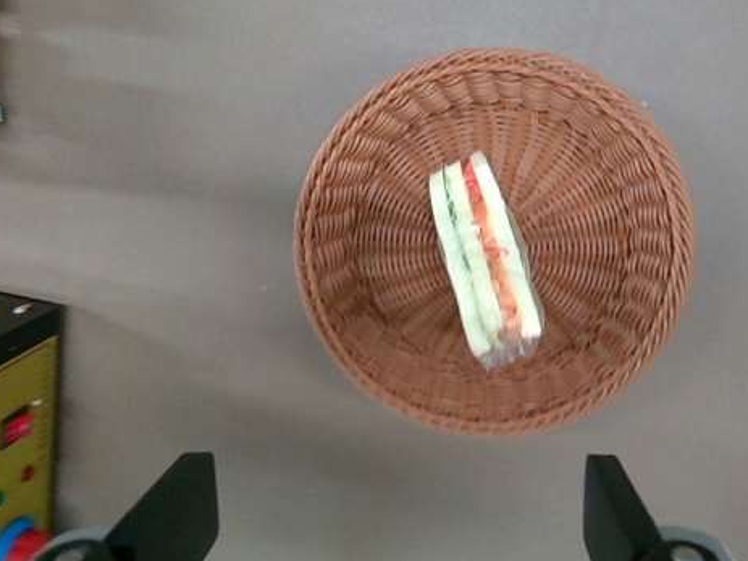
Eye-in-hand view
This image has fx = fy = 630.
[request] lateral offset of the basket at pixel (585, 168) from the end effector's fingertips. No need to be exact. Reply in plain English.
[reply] My estimate is 0.12 m right.
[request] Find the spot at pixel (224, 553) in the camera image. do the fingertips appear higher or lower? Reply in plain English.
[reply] The fingertips are higher in the camera image.
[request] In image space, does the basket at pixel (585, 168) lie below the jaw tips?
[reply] No.
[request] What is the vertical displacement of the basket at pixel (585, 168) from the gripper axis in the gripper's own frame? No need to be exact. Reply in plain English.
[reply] 0.07 m up.
